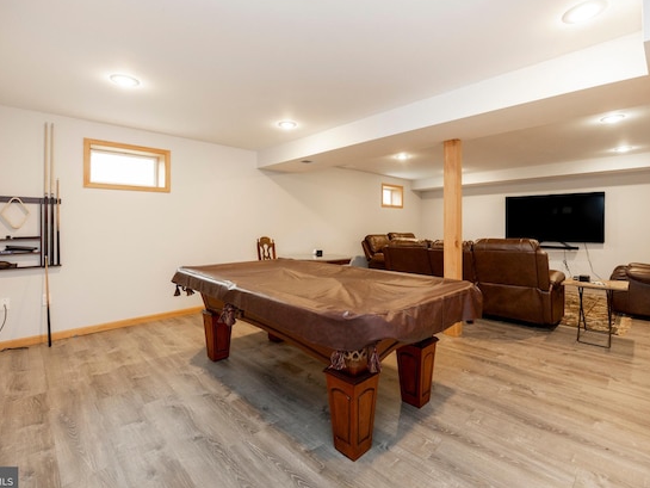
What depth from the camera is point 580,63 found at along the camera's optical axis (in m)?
2.30

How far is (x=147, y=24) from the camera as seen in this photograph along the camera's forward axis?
1.94m

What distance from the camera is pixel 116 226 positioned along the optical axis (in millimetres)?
3844

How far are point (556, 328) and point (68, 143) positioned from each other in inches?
230

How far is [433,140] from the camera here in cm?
367

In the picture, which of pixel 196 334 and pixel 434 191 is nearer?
pixel 196 334

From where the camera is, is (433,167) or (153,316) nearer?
(153,316)

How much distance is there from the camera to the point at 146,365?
111 inches

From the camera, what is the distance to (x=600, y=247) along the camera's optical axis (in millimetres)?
6437

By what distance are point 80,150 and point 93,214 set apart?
0.71m

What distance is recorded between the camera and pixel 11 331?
324 centimetres

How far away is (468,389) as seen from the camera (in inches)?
96.2

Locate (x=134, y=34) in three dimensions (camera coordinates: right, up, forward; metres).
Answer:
(-1.21, 1.33, 2.03)

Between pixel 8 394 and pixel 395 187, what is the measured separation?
747cm

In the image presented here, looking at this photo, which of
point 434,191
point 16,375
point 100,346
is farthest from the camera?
point 434,191

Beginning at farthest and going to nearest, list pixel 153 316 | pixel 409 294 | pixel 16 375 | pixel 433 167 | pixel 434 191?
pixel 434 191
pixel 433 167
pixel 153 316
pixel 16 375
pixel 409 294

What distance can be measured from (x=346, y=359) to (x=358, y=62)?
2.11 m

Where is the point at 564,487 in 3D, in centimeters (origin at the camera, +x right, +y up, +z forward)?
(108, -110, 153)

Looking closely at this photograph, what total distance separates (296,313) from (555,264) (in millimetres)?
7240

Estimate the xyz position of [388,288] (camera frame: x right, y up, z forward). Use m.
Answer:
(0.41, -0.29, 2.17)

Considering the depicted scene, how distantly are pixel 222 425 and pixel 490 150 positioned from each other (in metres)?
5.32

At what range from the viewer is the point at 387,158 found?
5.88 meters
